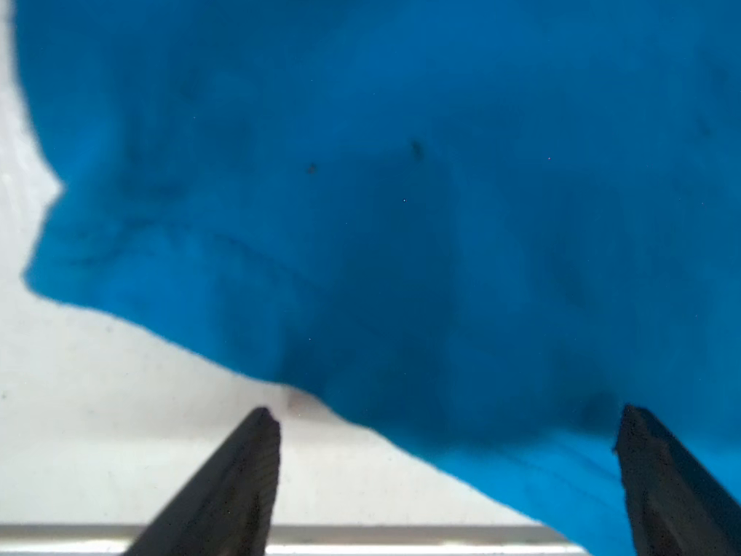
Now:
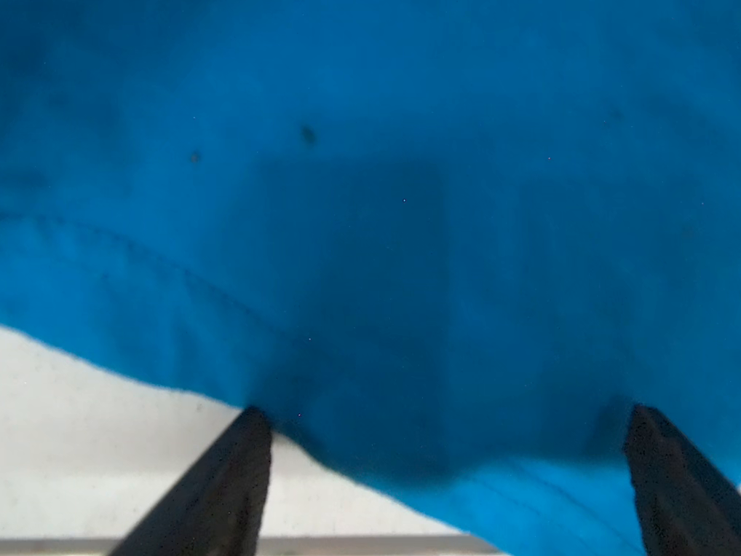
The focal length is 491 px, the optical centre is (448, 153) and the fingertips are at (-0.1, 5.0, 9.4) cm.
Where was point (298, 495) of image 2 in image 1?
[374, 483]
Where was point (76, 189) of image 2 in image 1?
[196, 201]
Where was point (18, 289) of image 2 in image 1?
[139, 292]
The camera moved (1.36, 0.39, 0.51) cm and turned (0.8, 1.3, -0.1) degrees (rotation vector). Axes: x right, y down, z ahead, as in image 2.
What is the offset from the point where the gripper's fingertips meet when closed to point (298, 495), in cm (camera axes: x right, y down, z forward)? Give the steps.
Same point in image 1: (374, 483)
Lens distortion: small
With the camera's turn undone = (374, 483) rotated by (-0.8, -1.3, 0.1) degrees = (361, 494)
Shift in x = 361 - 298 = 63 px
Pixels from centre = 361 - 448 = -87 px
Depth = (focal length · move right - pixels from centre · move ahead) / shift = (491 · 1.36 - (-87) · 0.51) / 63 = (667.76 - (-44.37)) / 63 = 712.13 / 63 = 11.3 cm
Right of the camera ≈ -3.4 cm
Down from the camera ≈ 7.4 cm
From the fingertips = (right, down, depth) - fingertips = (-3.4, 7.4, 11.3) - (-0.1, 5.0, 9.4) = (-3.3, 2.4, 1.9) cm
Between the fingers? no
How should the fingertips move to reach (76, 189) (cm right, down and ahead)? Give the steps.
Same point in image 1: (196, 201)
Lens distortion: small
With the camera's turn undone = (196, 201) rotated by (-0.8, -1.3, 0.1) degrees = (181, 208)
Shift in x = 181 - 76 = 105 px
Pixels from centre = 181 - 448 = -267 px
Depth = (focal length · move right - pixels from centre · move ahead) / shift = (491 · 1.36 - (-267) · 0.51) / 105 = (667.76 - (-136.17)) / 105 = 803.93 / 105 = 7.7 cm
Right of the camera = (x - centre x) · depth / focal length = (76 - 448) · 7.7 / 491 = -5.8 cm
Down from the camera = (y - centre y) · depth / focal length = (189 - 153) · 7.7 / 491 = 0.6 cm
From the fingertips = (right, down, depth) - fingertips = (-5.8, 0.6, 7.7) - (-0.1, 5.0, 9.4) = (-5.7, -4.4, -1.7) cm
Between the fingers? no
